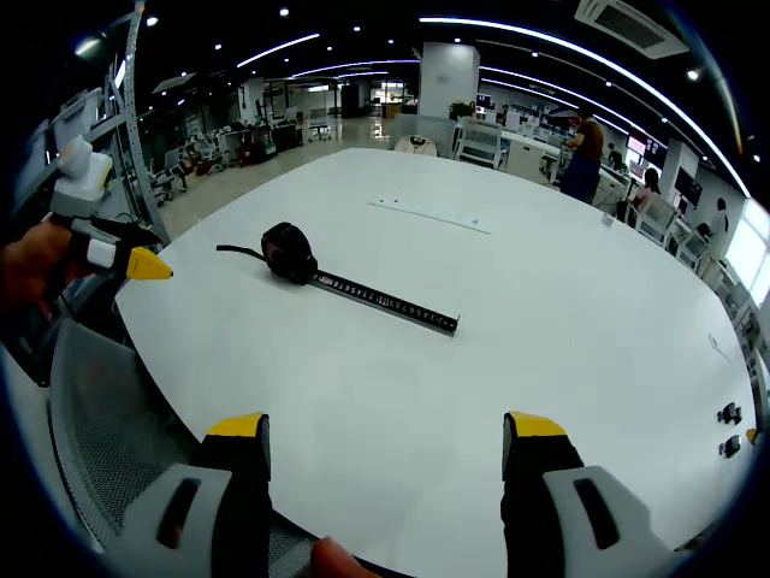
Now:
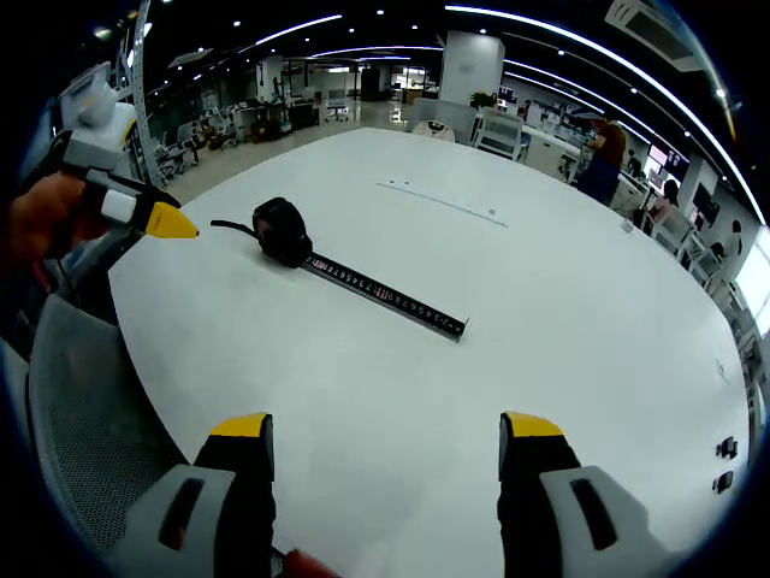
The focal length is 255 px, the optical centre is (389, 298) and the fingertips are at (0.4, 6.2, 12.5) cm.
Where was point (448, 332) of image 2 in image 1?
[443, 329]
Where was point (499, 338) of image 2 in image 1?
[491, 336]
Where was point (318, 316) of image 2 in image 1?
[327, 325]
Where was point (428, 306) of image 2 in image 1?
[425, 308]
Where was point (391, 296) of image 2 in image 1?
[392, 303]
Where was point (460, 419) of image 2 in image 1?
[459, 412]
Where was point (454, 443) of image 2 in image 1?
[455, 435]
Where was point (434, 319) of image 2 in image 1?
[431, 319]
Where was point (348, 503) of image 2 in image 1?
[356, 496]
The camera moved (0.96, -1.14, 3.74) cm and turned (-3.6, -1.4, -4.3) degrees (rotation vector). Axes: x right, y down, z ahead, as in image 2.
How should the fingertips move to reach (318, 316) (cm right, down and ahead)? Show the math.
In image 1: (327, 325)
Lens distortion: small
Without the rotation = (327, 325) rotated by (3.6, 1.4, 4.3) degrees = (333, 304)
Disparity in x = 333 - 318 = 15 px
Pixels from centre = 333 - 389 = -56 px
Depth = (focal length × move right - pixels from centre × move ahead) / disparity = (255 × 0.96 - (-56) × 3.74) / 15 = (244.8 - (-209.44)) / 15 = 454.24 / 15 = 30.3 cm
Right of the camera ≈ -8.7 cm
Down from the camera ≈ 2.2 cm
Offset = (right, down, depth) - fingertips = (-8.7, 2.2, 30.3) - (0.4, 6.2, 12.5) = (-9.1, -4.0, 17.8) cm
Between the fingers? no
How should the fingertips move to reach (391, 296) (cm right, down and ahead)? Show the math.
In image 1: (392, 303)
Lens distortion: small
Without the rotation = (392, 303) rotated by (3.6, 1.4, 4.3) degrees = (398, 287)
Disparity in y = 287 - 296 = -9 px, too small to triangulate
Depth by eye ≈ 31.2 cm
Right of the camera = (x - centre x) × depth / focal length = (391 - 389) × 31.2 / 255 = 0.2 cm
Down from the camera = (y - centre y) × depth / focal length = (296 - 298) × 31.2 / 255 = -0.2 cm
Offset = (right, down, depth) - fingertips = (0.2, -0.2, 31.2) - (0.4, 6.2, 12.5) = (-0.2, -6.4, 18.7) cm
Between the fingers? no
